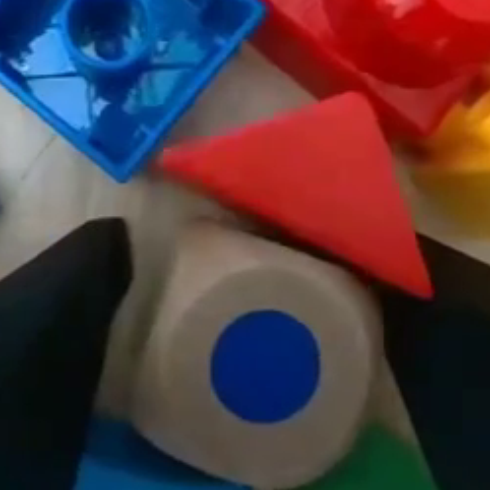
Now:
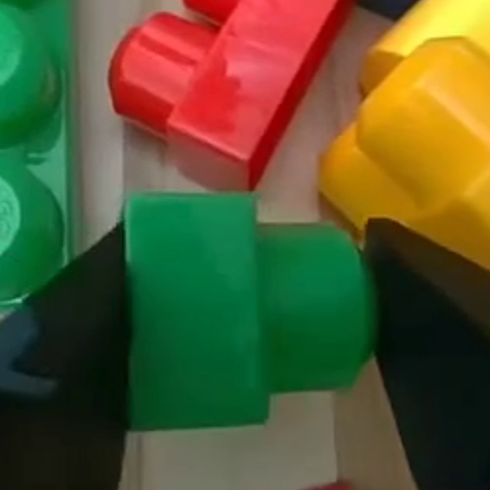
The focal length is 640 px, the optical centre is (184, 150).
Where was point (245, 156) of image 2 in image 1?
out of view
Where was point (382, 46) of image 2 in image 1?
out of view
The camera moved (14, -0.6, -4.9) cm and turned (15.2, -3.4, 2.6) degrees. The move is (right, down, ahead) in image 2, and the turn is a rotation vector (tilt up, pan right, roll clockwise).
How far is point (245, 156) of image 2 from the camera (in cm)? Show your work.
Same point in image 1: out of view, so can't triangulate
Estimated depth ≈ 12.5 cm
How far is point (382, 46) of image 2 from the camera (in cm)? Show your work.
Same point in image 1: out of view, so can't triangulate
Estimated depth ≈ 14.1 cm
